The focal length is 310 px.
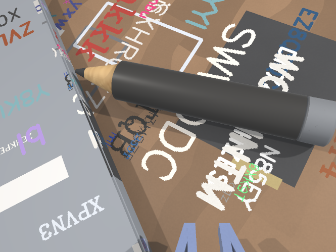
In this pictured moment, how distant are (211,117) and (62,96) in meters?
0.070

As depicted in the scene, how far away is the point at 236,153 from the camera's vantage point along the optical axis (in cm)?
13.5

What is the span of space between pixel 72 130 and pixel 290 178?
3.78 inches

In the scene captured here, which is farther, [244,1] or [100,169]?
[244,1]

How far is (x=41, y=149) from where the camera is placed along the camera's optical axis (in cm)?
13.7

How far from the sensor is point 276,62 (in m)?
0.149

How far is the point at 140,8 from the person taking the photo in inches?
6.89

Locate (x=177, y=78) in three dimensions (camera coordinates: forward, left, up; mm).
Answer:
(132, -4, 20)

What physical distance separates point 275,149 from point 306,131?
0.059ft

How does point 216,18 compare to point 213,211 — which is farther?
point 216,18

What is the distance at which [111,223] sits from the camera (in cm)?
12.0

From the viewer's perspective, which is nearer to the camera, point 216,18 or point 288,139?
point 288,139

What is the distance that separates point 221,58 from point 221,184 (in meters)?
0.064

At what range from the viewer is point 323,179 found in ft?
0.412

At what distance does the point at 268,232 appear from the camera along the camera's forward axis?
0.398 ft

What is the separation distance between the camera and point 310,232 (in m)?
0.119

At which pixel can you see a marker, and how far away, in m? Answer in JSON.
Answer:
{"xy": [219, 101], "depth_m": 0.126}

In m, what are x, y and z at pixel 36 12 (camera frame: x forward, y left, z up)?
(0.168, 0.071, 0.061)
